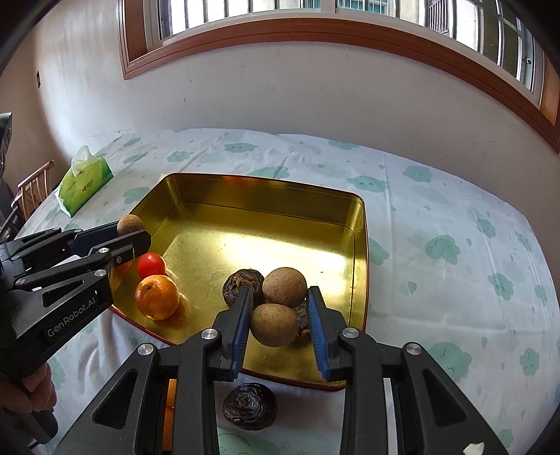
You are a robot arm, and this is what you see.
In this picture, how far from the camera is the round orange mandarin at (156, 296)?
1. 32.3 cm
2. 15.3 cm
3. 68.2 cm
2

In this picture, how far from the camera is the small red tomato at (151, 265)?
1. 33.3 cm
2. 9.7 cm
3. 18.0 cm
3

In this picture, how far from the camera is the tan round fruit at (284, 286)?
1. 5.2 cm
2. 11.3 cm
2

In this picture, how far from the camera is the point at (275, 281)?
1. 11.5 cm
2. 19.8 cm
1

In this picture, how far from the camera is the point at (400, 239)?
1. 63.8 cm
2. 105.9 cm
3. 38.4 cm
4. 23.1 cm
4

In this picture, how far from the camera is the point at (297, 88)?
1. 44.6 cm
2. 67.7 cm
1

